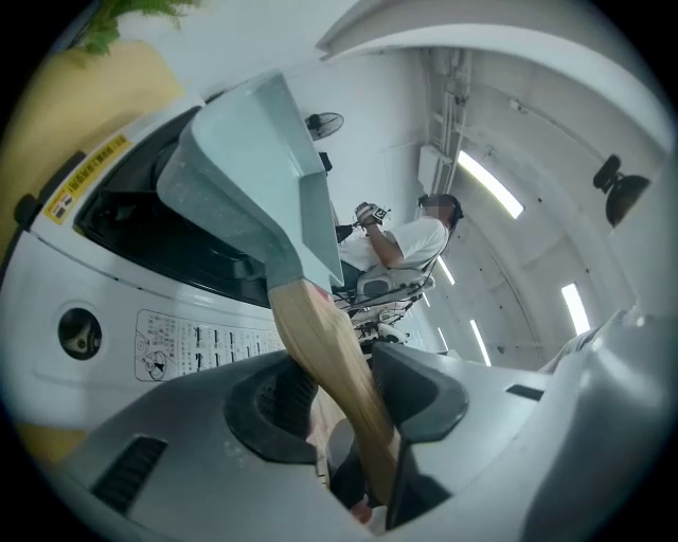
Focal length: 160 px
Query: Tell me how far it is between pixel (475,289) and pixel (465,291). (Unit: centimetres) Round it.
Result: 50 centimetres
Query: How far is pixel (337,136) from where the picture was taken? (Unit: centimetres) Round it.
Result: 225 centimetres
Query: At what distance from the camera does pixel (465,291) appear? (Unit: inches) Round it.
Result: 159 inches
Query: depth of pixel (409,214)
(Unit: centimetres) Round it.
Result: 432 centimetres
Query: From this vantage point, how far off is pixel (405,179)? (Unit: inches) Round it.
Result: 130 inches
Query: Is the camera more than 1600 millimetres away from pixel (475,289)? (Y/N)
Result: Y
